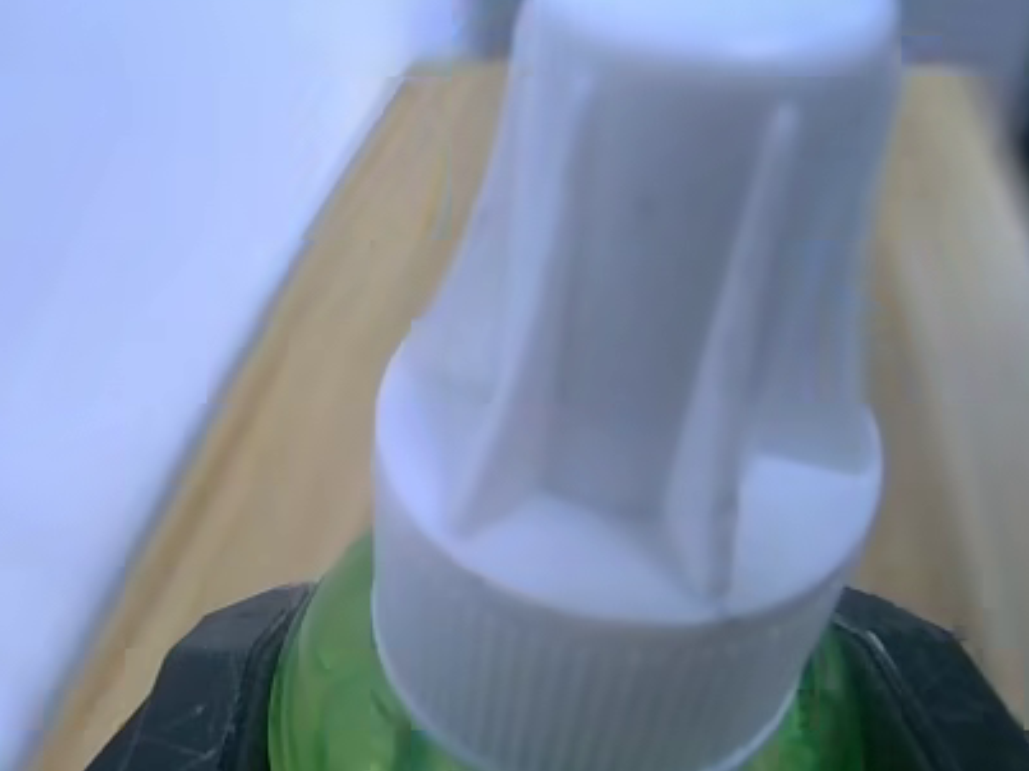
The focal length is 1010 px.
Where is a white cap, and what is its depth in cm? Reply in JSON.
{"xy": [631, 463], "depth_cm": 5.4}
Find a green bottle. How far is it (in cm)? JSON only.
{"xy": [568, 754], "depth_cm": 5.8}
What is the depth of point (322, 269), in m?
0.440
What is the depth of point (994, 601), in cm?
28.5
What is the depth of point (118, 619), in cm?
30.9
